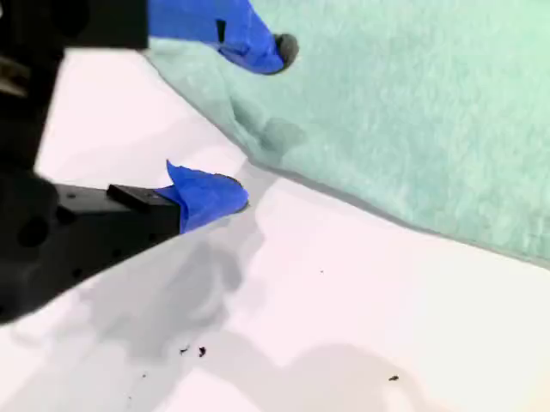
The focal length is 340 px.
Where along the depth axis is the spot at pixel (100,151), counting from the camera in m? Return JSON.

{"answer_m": 0.182}

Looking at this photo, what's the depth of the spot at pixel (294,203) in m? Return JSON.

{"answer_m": 0.136}

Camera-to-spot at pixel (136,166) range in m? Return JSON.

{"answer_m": 0.170}

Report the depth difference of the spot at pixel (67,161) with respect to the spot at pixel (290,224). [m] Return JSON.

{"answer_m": 0.055}

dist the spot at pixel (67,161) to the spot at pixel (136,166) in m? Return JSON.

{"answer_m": 0.051}

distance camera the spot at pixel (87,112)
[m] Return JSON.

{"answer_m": 0.199}

